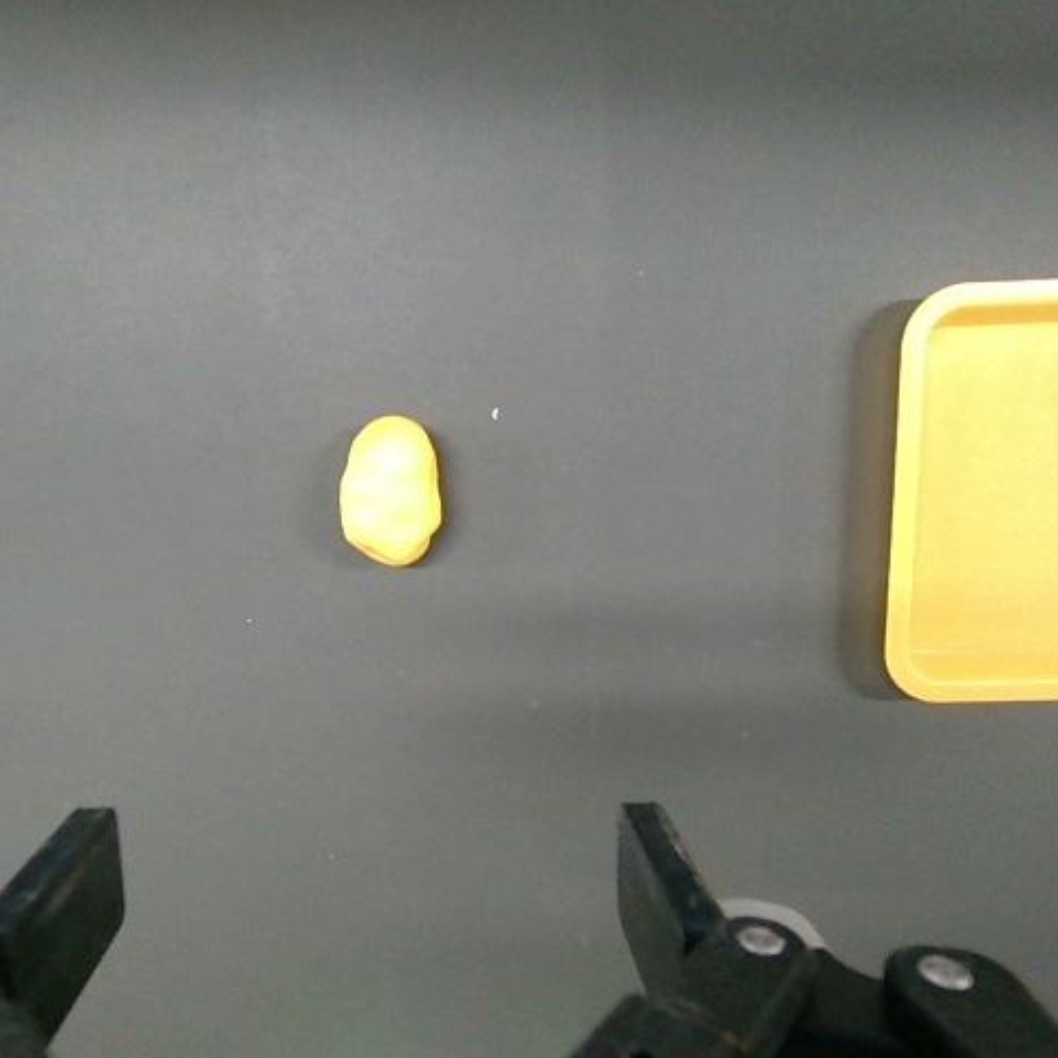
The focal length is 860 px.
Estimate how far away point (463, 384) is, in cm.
55.5
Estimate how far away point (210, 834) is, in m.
0.61
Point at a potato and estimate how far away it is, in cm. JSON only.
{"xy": [389, 490], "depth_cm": 51.8}
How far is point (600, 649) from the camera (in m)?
0.58
